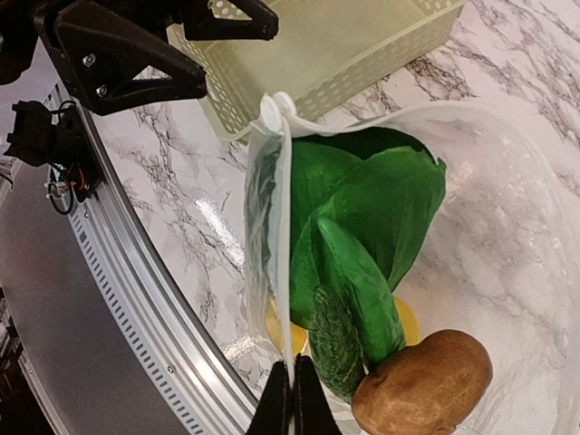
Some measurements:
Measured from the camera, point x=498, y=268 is 27.2 cm away.
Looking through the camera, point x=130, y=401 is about 39.7 cm away.
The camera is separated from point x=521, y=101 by 27.1 cm.
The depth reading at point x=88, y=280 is 43.3 cm.
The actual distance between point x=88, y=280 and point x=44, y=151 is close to 21.5 cm.
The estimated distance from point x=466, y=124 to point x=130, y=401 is 60.3 cm.
